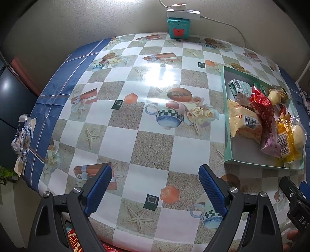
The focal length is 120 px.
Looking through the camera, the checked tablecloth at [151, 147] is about 7.9 inches away.
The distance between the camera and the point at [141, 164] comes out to 7.5 inches.
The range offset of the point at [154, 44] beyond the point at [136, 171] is 5.6 inches.
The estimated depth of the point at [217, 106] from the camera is 8.5 inches.
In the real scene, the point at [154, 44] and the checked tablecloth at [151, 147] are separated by 14.0 inches, point to point.
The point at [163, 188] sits 6.8 inches from the camera.
